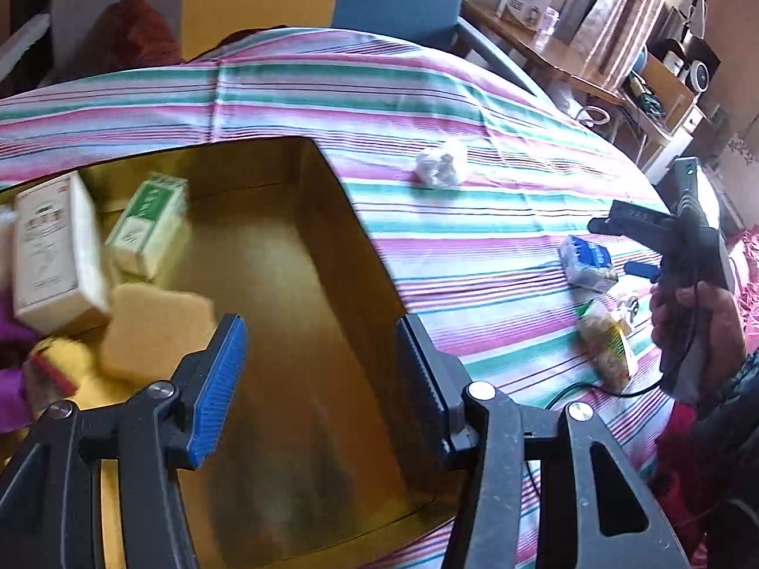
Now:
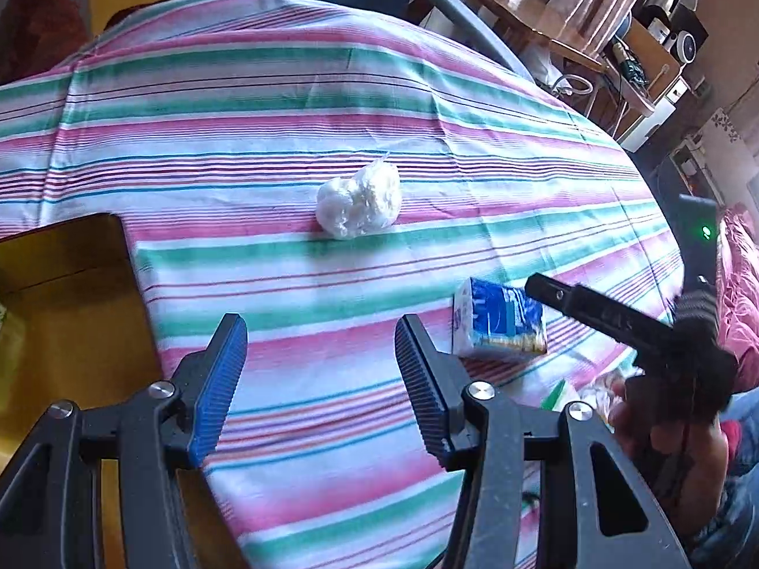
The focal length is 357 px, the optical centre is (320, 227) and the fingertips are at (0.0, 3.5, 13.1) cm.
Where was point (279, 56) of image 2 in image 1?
[377, 74]
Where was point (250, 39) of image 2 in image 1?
[356, 60]
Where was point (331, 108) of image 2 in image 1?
[413, 112]
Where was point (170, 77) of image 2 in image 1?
[301, 79]
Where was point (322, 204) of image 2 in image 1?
[420, 163]
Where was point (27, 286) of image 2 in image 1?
[208, 193]
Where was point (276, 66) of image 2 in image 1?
[375, 80]
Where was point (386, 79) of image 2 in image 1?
[449, 95]
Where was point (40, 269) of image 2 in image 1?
[229, 178]
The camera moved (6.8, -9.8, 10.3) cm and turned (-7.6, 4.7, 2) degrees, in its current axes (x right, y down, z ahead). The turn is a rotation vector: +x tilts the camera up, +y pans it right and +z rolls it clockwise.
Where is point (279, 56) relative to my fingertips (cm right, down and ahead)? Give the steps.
In image 1: (377, 74)
Lens distortion: too large to triangulate
Depth ≈ 28.7 cm
Right of the camera ≈ -3.6 cm
Down from the camera ≈ -15.0 cm
From the fingertips = (right, down, depth) - fingertips = (-3.6, -15.0, 28.7) - (0.0, 3.5, 13.1) = (-3.6, -18.5, 15.6) cm
Between the fingers? no
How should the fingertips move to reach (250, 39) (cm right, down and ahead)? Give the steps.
In image 1: (356, 60)
Lens distortion: too large to triangulate
Depth ≈ 28.1 cm
Right of the camera ≈ -6.2 cm
Down from the camera ≈ -16.7 cm
From the fingertips = (right, down, depth) - fingertips = (-6.2, -16.7, 28.1) - (0.0, 3.5, 13.1) = (-6.2, -20.2, 15.0) cm
Between the fingers? no
